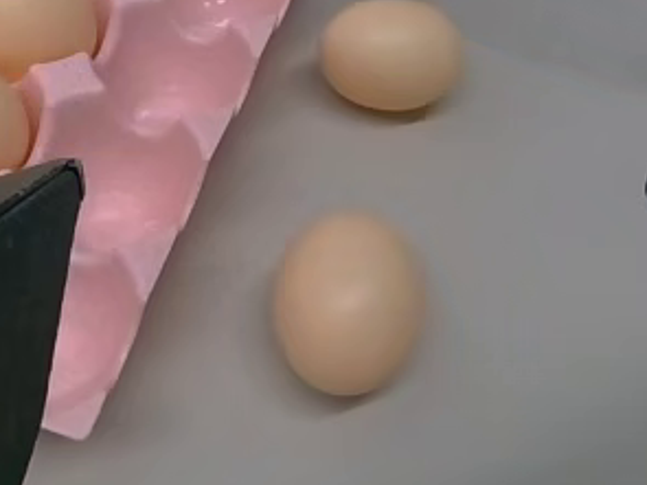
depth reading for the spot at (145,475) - 20.9 cm.
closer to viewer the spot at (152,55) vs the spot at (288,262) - The spot at (288,262).
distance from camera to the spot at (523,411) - 23.5 cm.
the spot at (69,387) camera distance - 19.5 cm.
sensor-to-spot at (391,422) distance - 22.7 cm.
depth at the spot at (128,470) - 20.8 cm.
